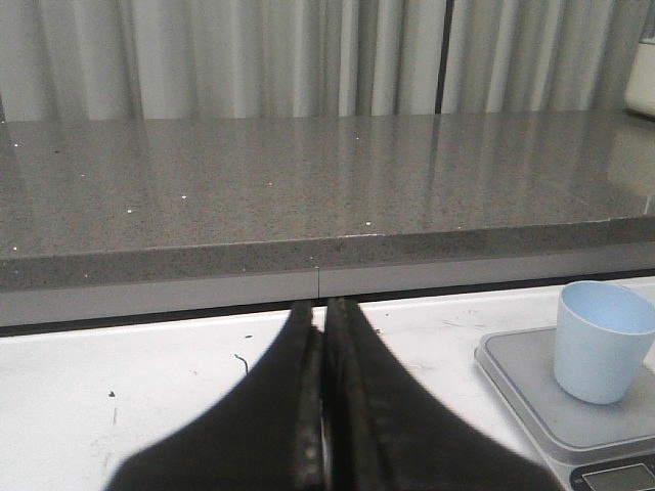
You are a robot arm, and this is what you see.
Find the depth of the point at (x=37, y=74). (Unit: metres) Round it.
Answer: 1.04 m
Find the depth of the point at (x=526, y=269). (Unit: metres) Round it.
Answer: 0.66 m
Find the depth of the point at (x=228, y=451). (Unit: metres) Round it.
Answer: 0.06 m
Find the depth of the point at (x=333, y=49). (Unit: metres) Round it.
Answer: 1.15 m
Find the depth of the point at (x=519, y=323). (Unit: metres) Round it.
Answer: 0.60 m
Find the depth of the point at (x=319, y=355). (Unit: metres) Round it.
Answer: 0.11 m
